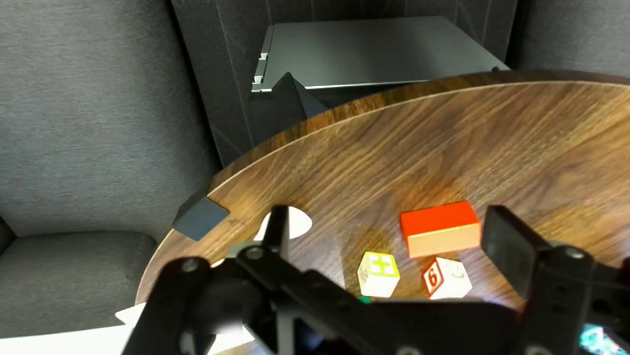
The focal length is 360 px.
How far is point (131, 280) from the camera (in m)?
1.129
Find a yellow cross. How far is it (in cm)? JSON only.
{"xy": [378, 274], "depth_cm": 33.3}
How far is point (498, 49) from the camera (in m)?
1.250
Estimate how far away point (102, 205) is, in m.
1.135
